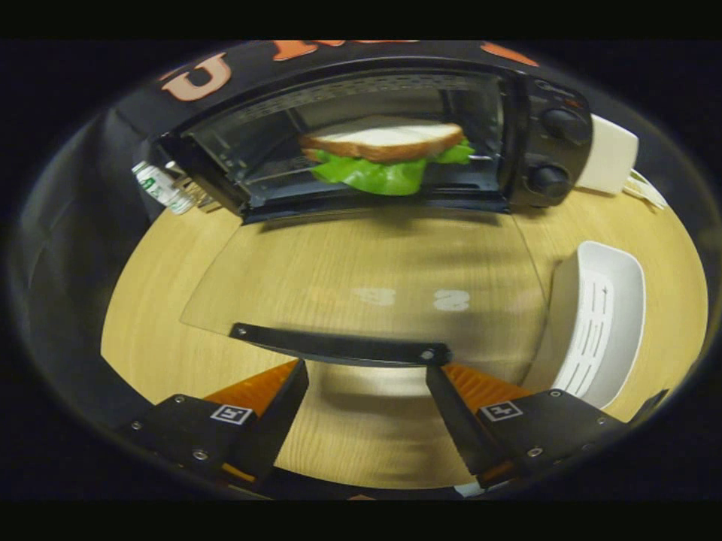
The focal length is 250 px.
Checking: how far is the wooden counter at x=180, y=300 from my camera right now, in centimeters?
The camera is 28.8 cm from the wooden counter at x=180, y=300.

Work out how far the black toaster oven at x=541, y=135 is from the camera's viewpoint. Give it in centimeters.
About 10.5 cm.

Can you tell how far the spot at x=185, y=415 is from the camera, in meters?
Somewhere near 0.060 m.

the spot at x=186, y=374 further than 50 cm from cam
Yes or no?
No.

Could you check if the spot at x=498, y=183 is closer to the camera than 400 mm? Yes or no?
Yes.

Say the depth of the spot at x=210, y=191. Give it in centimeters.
Depth: 23.6 cm.

